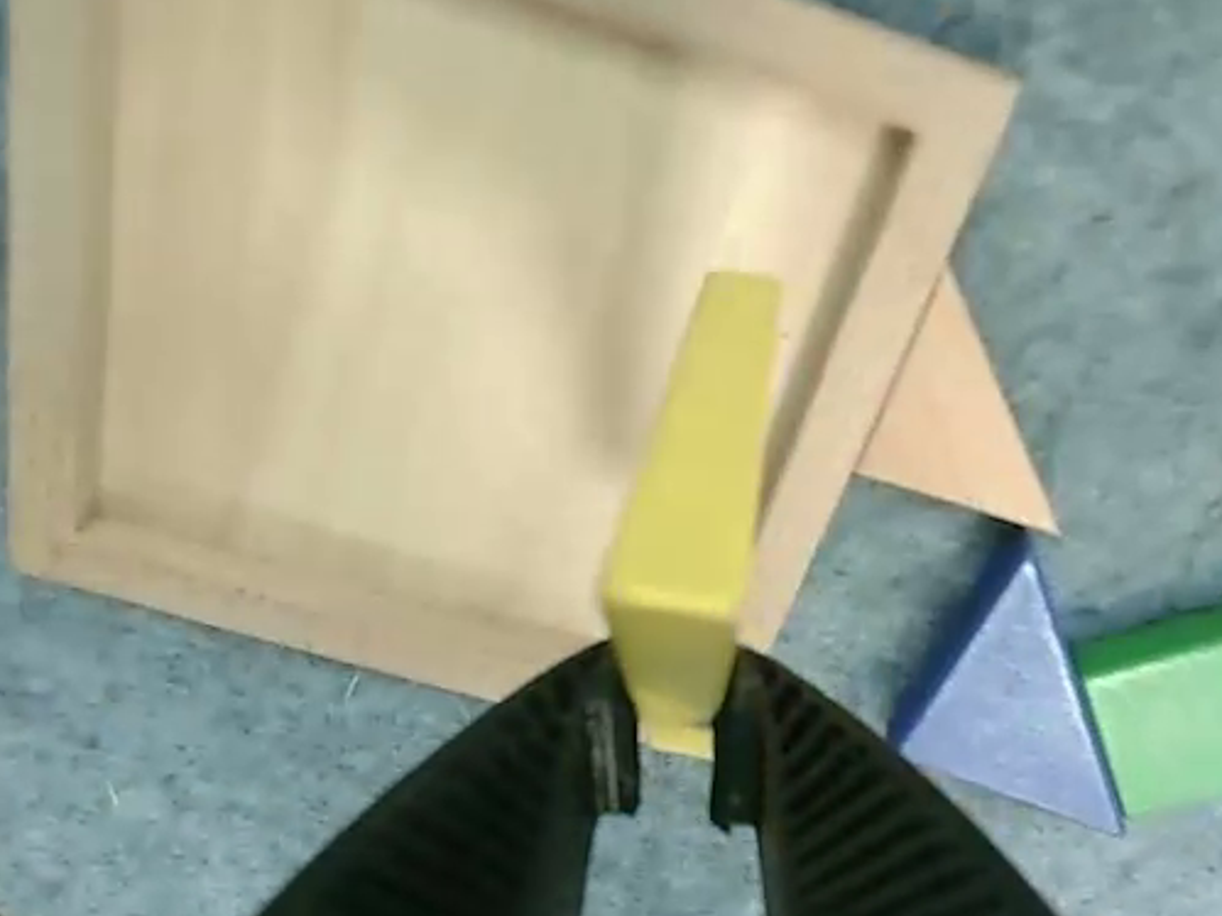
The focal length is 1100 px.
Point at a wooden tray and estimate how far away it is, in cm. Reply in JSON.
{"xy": [59, 221], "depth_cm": 15.0}
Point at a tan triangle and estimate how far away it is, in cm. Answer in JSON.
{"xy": [951, 432], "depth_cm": 16.2}
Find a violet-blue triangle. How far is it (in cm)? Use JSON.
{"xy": [1010, 704], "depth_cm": 18.8}
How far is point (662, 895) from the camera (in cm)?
22.6
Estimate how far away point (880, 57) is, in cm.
13.9
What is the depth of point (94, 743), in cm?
20.9
